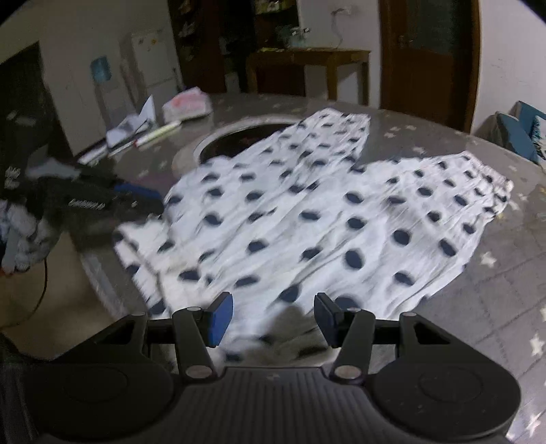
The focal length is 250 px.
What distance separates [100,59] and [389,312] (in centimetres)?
400.6

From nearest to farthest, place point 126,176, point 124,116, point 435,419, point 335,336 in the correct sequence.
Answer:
1. point 435,419
2. point 335,336
3. point 126,176
4. point 124,116

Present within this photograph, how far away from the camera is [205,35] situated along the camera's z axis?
103.43 inches

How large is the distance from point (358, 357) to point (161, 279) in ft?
0.696

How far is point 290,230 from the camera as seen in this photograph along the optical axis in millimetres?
247

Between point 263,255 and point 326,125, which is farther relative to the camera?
point 326,125

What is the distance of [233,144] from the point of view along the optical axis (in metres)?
0.467

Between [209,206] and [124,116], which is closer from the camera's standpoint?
[209,206]

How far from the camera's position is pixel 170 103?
0.582 m

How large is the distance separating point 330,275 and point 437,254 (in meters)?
0.113

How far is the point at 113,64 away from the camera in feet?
7.730

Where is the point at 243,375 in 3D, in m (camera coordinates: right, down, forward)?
(-0.007, 0.032, 0.053)

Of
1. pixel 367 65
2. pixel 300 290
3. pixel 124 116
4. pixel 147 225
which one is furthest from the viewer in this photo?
pixel 124 116

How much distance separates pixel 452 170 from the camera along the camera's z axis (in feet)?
1.014

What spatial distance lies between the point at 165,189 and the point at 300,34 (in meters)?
2.109

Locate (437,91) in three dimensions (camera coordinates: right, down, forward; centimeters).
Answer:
(144.2, -128.0, 160.6)

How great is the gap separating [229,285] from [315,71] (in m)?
2.562

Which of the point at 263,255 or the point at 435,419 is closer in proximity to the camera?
the point at 435,419

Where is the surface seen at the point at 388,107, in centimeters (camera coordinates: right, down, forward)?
(104.0, -117.6, 191.4)

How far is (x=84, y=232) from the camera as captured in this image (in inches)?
12.36

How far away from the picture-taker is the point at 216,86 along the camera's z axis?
3188 mm

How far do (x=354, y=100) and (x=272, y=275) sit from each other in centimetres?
240.5

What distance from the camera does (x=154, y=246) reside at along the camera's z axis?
0.261m
